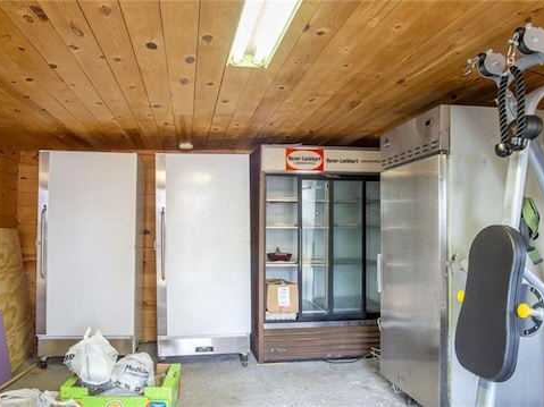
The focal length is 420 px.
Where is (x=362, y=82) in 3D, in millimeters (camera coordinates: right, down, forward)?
(503, -673, 2320)

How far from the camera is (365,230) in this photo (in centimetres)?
390

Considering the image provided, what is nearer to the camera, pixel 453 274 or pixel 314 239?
pixel 453 274

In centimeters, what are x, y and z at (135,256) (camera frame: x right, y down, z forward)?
(-121, 48, 369)

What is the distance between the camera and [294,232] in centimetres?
404

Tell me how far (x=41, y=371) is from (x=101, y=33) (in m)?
3.02

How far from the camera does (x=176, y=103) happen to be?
2.68 meters

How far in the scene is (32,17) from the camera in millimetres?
1522

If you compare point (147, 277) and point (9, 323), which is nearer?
point (9, 323)

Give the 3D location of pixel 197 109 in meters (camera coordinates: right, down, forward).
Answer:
(-0.51, -0.64, 2.83)

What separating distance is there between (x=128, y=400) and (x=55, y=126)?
2.15 metres

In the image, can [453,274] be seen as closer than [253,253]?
Yes

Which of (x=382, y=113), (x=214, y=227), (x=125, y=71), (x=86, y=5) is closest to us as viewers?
(x=86, y=5)

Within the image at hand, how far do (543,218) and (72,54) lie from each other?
2620mm

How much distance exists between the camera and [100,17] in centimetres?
152

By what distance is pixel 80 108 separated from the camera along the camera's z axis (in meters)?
2.74

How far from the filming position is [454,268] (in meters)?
2.30

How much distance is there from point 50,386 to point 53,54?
2531 millimetres

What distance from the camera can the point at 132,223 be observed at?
11.9 feet

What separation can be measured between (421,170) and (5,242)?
11.2ft

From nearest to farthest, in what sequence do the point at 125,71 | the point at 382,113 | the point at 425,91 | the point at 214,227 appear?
the point at 125,71
the point at 425,91
the point at 382,113
the point at 214,227

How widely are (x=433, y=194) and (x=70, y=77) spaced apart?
6.82 ft

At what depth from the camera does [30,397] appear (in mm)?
2451
